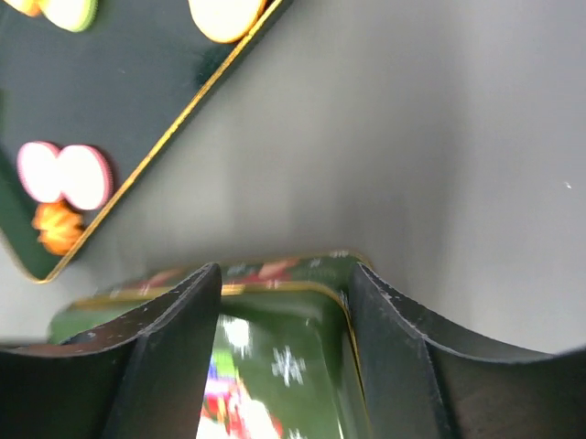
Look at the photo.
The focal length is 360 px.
point (552, 181) further than 6 centimeters from cam
True or false?
True.
Are the camera and point (135, 270) separated by more than 40 centimeters? True or false?
False.
Tell me the distance from the camera to point (198, 135).
I'd estimate 20.5 centimeters.
Could you estimate how far point (417, 262) is from the camera?
Estimated at 16.7 centimeters.
Which one is less deep in the scene, point (89, 166) or point (268, 100)?
Point (268, 100) sits closer.
Tell me how far into the scene point (153, 169) sits, measured from the camera.
Approximately 22.6 centimeters.
